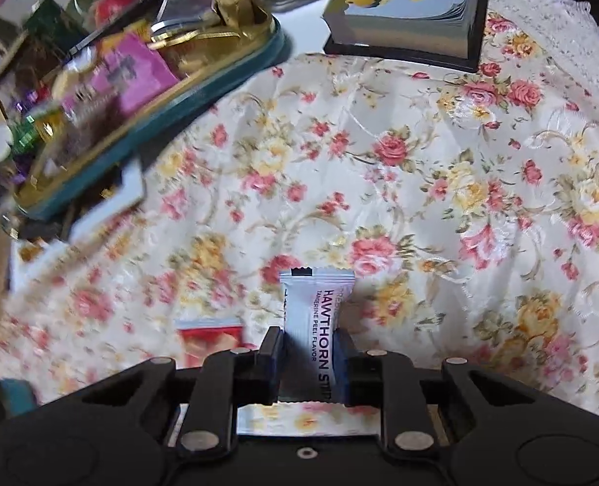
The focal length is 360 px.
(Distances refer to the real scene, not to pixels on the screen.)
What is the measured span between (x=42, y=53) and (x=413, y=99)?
45.1 cm

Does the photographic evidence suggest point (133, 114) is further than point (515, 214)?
Yes

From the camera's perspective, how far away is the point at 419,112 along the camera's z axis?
225 millimetres

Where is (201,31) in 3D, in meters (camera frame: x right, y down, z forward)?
(-0.085, -0.182, 0.269)

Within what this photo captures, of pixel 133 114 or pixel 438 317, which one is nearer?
pixel 438 317

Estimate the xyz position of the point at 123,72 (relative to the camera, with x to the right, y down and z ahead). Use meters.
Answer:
(-0.150, -0.144, 0.260)

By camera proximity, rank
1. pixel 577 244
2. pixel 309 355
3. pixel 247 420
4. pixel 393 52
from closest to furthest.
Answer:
pixel 309 355
pixel 577 244
pixel 247 420
pixel 393 52

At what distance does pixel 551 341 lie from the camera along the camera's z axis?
0.160 metres

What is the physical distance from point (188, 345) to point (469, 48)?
287 millimetres

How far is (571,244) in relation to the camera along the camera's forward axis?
0.169 metres

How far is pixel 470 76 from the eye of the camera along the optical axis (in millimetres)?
223

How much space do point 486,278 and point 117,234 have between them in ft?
0.921

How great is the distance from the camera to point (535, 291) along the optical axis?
17.1 cm

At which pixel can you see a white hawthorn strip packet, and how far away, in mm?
(315, 313), 129 mm

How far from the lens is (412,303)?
7.31 inches

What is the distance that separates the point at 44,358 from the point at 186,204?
0.226m

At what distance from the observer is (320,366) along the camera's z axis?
0.403 ft

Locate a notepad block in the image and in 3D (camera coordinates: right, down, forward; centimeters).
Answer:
[409,0], at (7.9, -17.9, 21.7)

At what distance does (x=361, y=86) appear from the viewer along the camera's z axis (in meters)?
0.241
